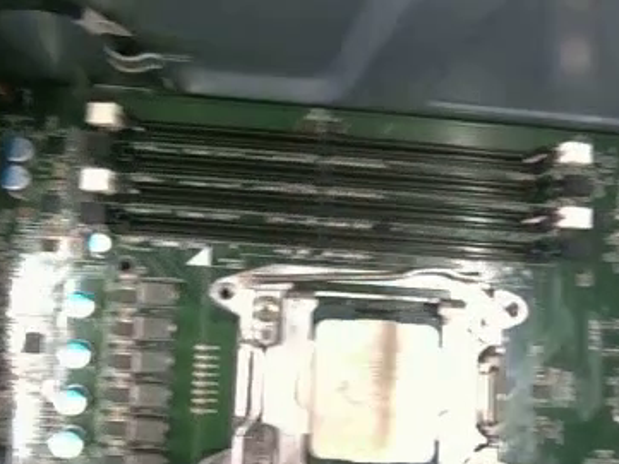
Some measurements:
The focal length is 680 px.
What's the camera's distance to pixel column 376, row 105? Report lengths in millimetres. The depth is 232 mm.
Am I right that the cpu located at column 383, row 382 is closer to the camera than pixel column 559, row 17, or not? no
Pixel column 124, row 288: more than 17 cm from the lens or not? yes
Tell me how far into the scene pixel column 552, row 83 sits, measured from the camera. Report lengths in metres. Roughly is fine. Somewhere near 0.21 m.
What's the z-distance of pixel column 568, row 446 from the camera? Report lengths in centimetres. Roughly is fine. About 23 cm.
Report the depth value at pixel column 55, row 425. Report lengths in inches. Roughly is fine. Roughly 8 in.
